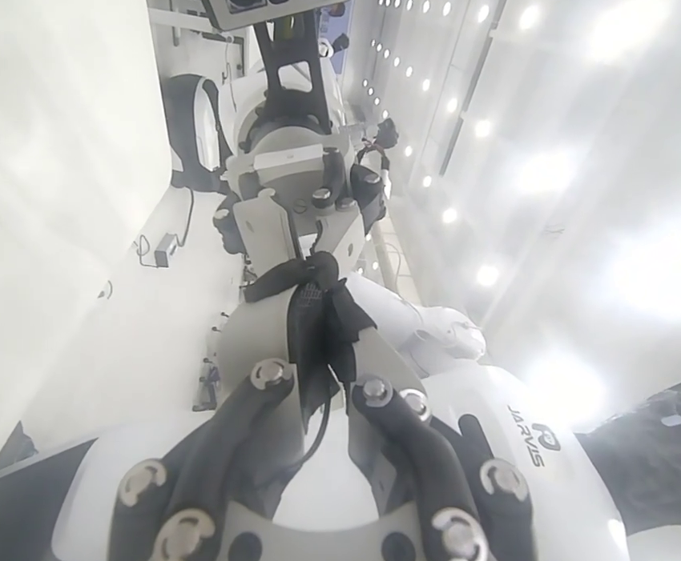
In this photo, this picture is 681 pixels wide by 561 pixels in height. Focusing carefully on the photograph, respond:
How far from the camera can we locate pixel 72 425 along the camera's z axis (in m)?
1.463

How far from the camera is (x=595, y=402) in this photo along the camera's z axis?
4164 mm

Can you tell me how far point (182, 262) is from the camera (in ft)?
9.157

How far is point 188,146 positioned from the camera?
2.205 m

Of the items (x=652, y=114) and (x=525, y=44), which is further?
(x=525, y=44)

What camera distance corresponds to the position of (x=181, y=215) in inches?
106.44

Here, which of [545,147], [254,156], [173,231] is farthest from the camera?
[545,147]

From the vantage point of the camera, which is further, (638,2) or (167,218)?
(638,2)

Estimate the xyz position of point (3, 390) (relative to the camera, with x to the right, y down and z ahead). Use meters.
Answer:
(-0.302, 0.100, 0.306)

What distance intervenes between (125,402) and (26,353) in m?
1.841

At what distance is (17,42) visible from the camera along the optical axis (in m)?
0.314

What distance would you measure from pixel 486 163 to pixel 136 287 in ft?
17.900

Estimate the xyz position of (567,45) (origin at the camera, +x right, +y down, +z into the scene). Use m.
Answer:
(2.761, -2.849, 4.606)

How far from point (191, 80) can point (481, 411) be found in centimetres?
244.2

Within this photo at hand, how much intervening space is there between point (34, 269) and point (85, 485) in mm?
243

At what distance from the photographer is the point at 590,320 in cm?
426.0

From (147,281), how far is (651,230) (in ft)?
15.272

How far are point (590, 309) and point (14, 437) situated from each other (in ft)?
16.604

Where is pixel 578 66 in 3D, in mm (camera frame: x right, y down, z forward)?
(2808, -2523, 4469)

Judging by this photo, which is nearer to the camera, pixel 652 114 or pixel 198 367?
pixel 198 367

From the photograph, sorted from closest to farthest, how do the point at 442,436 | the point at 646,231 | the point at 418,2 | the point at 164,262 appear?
1. the point at 442,436
2. the point at 164,262
3. the point at 646,231
4. the point at 418,2

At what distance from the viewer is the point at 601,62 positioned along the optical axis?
4234mm

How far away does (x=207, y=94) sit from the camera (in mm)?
2257
